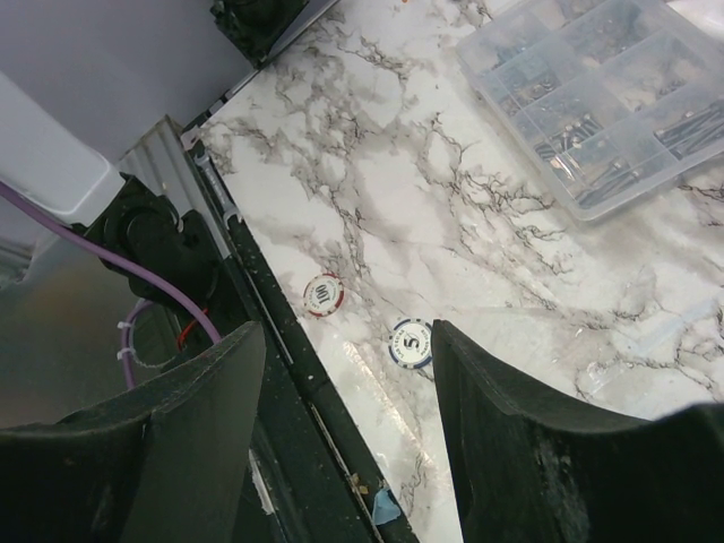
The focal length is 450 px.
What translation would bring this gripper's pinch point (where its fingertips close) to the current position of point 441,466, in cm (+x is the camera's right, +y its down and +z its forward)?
(6.0, 11.5, 16.1)

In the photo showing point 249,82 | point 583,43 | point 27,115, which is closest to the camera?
point 27,115

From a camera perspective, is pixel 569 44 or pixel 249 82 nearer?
pixel 569 44

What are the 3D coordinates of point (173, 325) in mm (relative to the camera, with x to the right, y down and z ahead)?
(-202, 54, 468)

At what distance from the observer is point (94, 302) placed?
53.3 centimetres

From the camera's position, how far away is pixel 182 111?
0.62 m

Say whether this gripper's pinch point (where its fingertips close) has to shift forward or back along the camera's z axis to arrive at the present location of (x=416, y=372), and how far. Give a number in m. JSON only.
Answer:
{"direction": "forward", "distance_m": 0.192}

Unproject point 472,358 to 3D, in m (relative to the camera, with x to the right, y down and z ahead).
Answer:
(0.026, 0.020, 0.107)

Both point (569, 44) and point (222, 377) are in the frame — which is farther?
point (569, 44)

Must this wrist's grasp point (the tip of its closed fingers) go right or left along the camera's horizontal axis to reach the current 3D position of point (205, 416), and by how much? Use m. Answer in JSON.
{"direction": "left", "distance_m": 0.027}

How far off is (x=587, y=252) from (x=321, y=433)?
24.8 cm

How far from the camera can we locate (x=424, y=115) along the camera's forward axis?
1.401 feet

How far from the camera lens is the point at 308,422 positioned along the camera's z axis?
366 mm

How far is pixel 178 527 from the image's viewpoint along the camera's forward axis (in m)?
0.08

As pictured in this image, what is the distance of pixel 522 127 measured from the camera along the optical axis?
371 mm

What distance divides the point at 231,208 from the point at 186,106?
0.23 metres

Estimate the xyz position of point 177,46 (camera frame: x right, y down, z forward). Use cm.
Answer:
(-23.9, -28.8, 55.8)

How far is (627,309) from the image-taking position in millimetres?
296

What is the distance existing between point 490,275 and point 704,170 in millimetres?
162

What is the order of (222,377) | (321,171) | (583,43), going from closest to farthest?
(222,377) → (583,43) → (321,171)

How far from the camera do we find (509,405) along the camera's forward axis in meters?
0.08

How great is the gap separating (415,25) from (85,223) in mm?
381

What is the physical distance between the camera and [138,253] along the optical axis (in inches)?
14.17

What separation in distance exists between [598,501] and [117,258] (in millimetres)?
374

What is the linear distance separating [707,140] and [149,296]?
451mm

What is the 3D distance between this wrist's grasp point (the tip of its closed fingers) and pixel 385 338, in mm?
217

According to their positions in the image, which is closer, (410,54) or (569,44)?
(569,44)
